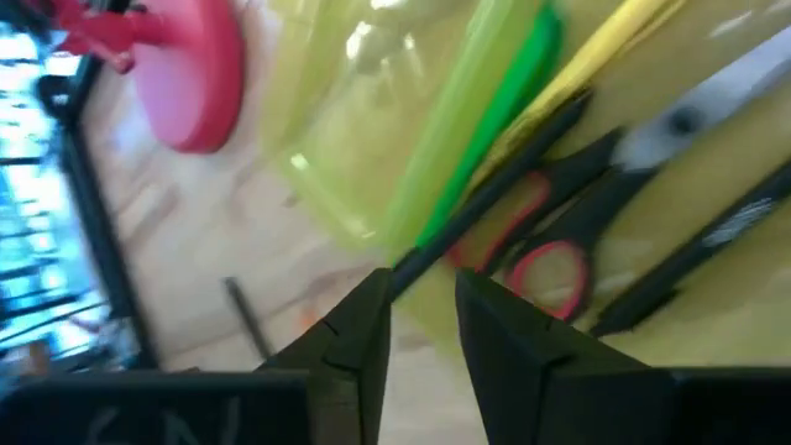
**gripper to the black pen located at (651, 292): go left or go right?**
right

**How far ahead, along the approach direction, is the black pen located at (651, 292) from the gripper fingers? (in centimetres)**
4.8

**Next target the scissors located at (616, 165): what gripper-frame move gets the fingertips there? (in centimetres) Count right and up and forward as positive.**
(+8.1, +2.0, +6.7)

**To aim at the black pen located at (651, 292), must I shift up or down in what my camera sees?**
down

